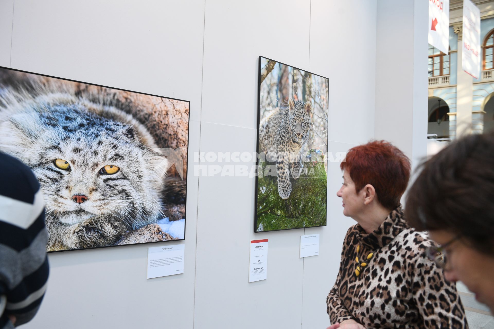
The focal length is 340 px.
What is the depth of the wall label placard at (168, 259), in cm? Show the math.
Edges: (147, 261), (184, 261)
Real size: about 27.8 cm
Size in the image = 184 - 147 = 37 px
Distance = focal length * real size / size in the image = 340 * 27.8 / 37 = 255.5 cm
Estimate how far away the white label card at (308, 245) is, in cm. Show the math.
Edges: (309, 234), (309, 256)
Real size: about 24.0 cm
Size in the image = 256 - 234 = 22 px
Distance = focal length * real size / size in the image = 340 * 24.0 / 22 = 370.9 cm
